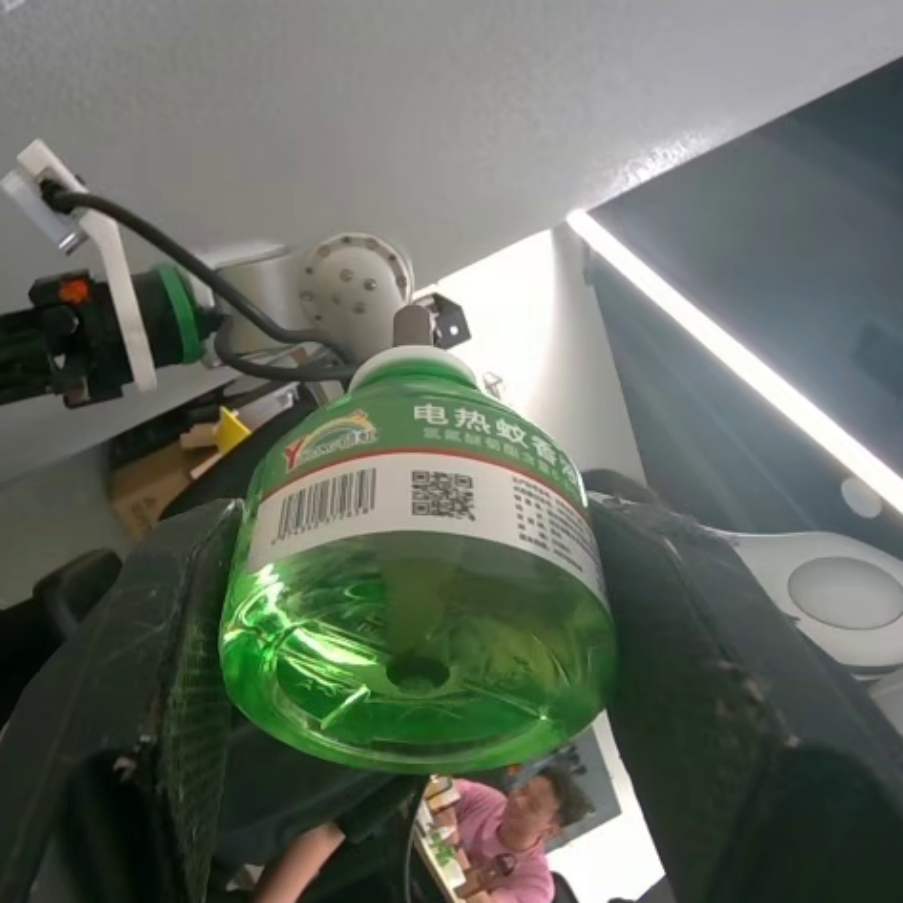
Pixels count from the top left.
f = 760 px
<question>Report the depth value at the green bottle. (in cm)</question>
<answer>7.6 cm</answer>
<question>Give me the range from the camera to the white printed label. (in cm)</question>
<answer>7.4 cm</answer>
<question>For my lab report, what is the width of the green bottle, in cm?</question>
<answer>3.9 cm</answer>
